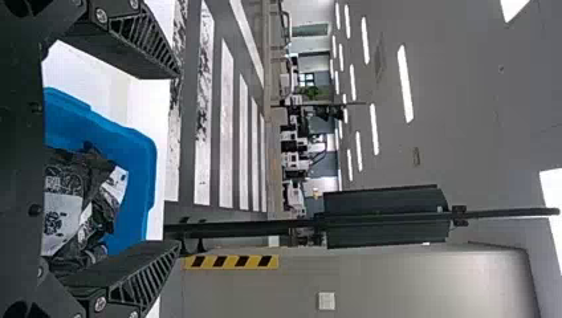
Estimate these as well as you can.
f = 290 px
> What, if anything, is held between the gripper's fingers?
Nothing; the fingers are open.
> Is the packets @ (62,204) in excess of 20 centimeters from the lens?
Yes.
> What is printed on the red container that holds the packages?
The container is blue, not red.
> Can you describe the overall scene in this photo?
The view is turned sideways and shows a large indoor office space with rows of ceiling lights and desks in the background. Dark gripper fingers reach in from one edge, near a plastic container of black and white packages on a white surface. Bright strips of light fall across the floor, and a tall dark stand rises near a plain wall.
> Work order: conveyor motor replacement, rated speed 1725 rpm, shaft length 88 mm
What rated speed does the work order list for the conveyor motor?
The work order lists a rated speed of 1725 rpm.
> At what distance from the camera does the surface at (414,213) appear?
160 centimeters.
